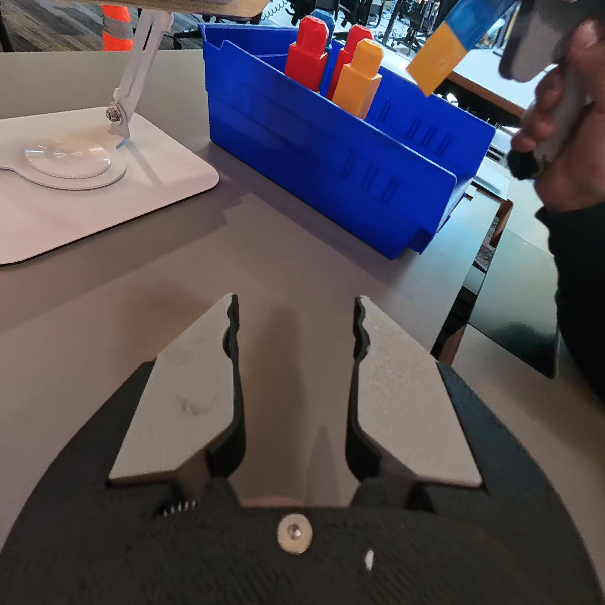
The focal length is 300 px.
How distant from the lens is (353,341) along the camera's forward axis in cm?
24.6

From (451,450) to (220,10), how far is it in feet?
1.003

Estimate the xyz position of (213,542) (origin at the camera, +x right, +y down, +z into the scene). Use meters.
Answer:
(-0.014, 0.039, 0.045)

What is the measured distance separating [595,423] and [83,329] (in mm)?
419

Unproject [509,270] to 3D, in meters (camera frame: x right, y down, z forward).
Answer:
(0.263, -0.038, 0.392)

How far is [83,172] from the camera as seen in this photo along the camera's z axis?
26.3 cm

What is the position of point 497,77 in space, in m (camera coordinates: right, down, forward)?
(1.048, -1.197, 1.736)

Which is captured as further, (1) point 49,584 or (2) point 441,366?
(2) point 441,366

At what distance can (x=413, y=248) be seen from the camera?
30.7cm

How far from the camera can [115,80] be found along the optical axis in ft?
1.325

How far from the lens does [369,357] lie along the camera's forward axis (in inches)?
3.68

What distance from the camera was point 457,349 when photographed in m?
0.275

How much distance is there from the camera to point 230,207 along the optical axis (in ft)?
1.018

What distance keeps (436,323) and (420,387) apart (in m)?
0.228

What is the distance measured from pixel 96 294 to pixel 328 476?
0.641 feet

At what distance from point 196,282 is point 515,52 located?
30.4 cm

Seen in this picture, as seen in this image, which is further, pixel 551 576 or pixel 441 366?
pixel 441 366

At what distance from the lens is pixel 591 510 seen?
0.685ft

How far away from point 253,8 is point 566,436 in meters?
0.428

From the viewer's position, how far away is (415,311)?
0.291 m
